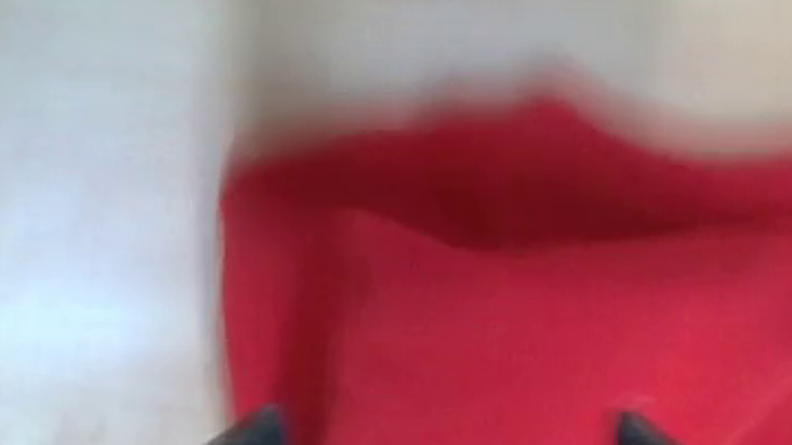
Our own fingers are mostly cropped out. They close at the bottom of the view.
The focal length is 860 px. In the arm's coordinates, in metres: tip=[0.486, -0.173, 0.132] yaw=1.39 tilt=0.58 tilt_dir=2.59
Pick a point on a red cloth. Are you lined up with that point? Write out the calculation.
Red cloth: pixel (464, 285)
Where the gripper would land: (364, 268)
Error right in the image: about 0.029 m
Error up in the image: about -0.006 m
Image right, in the arm's axes = (cos(yaw), sin(yaw)) = (cos(1.39), sin(1.39)) = (0.180, 0.984)
Image up, in the arm's axes = (-sin(yaw), cos(yaw)) = (-0.984, 0.180)
Move = error right * image right + error up * image up = 0.029 * (0.180, 0.984) + (-0.006) * (-0.984, 0.180) = (0.011, 0.027) m
Goal = tip + move = (0.486, -0.173) + (0.011, 0.027) = (0.497, -0.146) m
Length of the move = sqrt(0.011^2 + 0.027^2) = 0.029 m
Lined up (within 0.02 m)? 0.029 >= 0.02, so no
